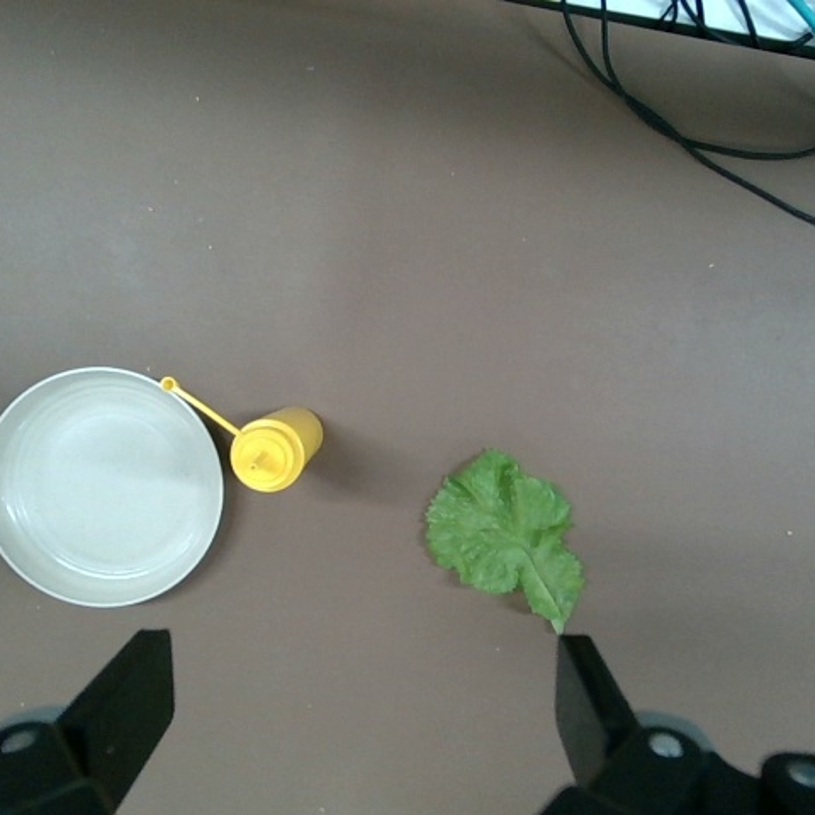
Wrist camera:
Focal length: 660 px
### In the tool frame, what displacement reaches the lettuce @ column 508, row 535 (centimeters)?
9.6 right / 9.4 down / 39.3 forward

